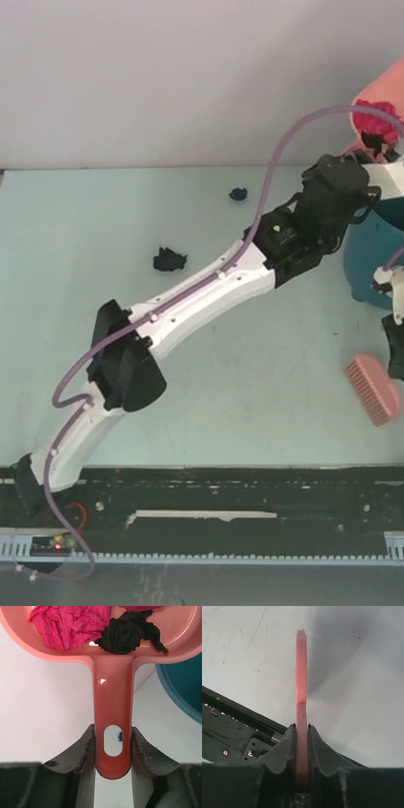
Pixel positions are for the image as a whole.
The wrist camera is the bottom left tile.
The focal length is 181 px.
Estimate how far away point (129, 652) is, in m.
0.13
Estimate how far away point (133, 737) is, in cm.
11.9
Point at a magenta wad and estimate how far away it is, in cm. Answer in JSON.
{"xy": [67, 625], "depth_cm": 12.4}
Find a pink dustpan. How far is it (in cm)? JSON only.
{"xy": [112, 703], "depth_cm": 11.9}
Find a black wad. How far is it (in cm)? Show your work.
Location: (128, 635)
Endpoints: (101, 633), (159, 631)
Apparent size = sqrt((159 - 101)^2 + (633 - 631)^2) = 58 px
Actual size: about 4.1 cm
Distance = focal length * actual size / apparent size = 181 * 4.1 / 58 = 12.8 cm
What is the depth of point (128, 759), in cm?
12.4
